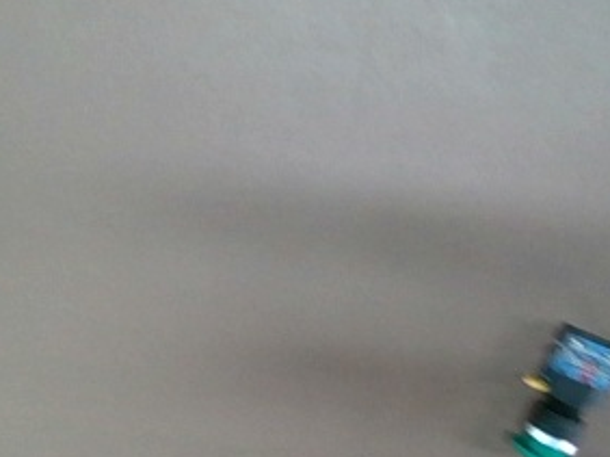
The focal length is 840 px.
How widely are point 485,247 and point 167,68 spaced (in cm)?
20.7

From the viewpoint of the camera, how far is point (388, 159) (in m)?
0.47

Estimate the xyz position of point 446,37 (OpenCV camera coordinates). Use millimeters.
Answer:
(78, -104, 461)

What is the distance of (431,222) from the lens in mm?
476

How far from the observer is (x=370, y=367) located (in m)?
0.49

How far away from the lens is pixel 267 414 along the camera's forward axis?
50.5 cm

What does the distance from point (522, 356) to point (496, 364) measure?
0.052ft

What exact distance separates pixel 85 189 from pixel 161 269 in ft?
0.21

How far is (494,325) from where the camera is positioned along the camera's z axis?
48.0 cm

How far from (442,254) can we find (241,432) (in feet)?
0.54

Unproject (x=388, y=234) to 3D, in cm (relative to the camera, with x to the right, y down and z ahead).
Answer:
(4.8, 0.4, 48.0)

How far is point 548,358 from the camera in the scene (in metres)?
0.48

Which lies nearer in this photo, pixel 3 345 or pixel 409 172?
pixel 409 172

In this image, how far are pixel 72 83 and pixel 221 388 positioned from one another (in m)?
0.20

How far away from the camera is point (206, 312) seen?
0.50 metres

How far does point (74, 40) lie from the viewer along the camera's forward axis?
48.7 cm

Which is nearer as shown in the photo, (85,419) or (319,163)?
(319,163)

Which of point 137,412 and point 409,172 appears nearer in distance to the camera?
point 409,172

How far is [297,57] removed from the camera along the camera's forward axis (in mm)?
473

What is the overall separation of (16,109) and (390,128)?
218 mm

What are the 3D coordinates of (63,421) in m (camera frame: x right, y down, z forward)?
(-0.150, 0.120, 0.523)
